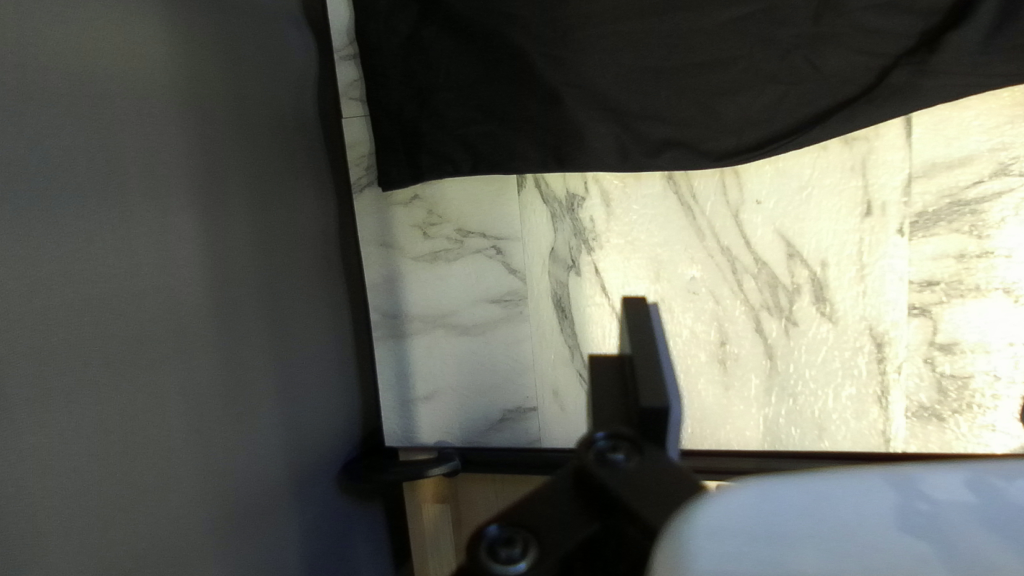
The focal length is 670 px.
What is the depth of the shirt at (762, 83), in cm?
51.7
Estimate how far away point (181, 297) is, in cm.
45.7
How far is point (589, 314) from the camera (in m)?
0.579
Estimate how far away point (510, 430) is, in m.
0.619
